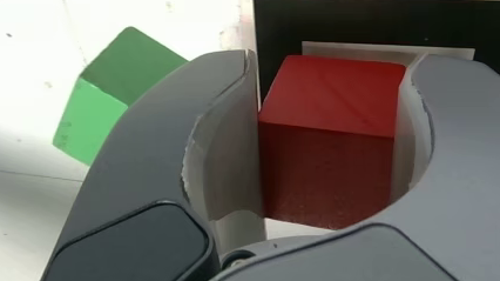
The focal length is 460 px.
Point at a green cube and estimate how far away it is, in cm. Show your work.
Location: (135, 61)
Opposite edges: (58, 147), (156, 42)
Size in pixels = √((156 − 58)² + (147 − 42)²) = 144 px
Real size ≈ 5.5 cm
Distance from the camera = focal length × real size / size in pixels = 460 × 5.5 / 144 = 17.6 cm
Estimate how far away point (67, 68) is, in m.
0.207
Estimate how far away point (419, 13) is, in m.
0.159
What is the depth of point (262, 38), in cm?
17.7
